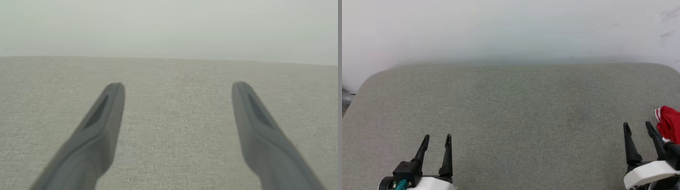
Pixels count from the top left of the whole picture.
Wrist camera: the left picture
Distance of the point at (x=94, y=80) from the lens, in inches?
It's about 16.5 inches away.
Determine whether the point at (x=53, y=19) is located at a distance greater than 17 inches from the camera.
yes
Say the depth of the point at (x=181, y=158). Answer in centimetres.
Its depth is about 28.7 centimetres.
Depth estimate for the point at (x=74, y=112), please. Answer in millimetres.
I'd say 348 millimetres.
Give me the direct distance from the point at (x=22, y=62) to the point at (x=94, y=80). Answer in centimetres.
About 15.3 centimetres.
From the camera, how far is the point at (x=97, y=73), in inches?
17.4 inches.
